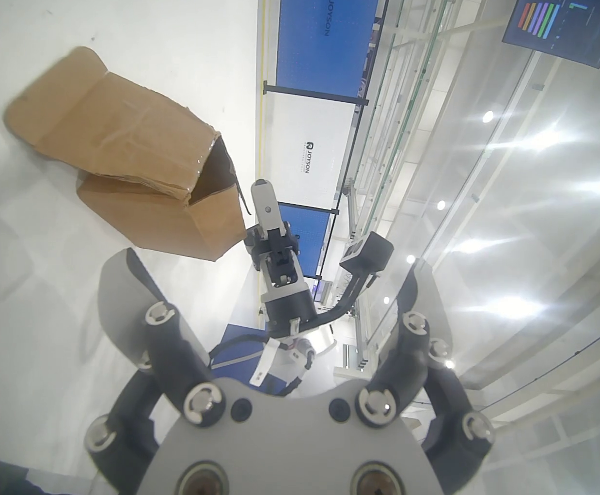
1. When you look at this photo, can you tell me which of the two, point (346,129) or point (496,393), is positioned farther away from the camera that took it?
Point (496,393)
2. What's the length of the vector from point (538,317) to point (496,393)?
2.10 metres
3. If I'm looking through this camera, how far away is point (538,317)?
4.03 metres
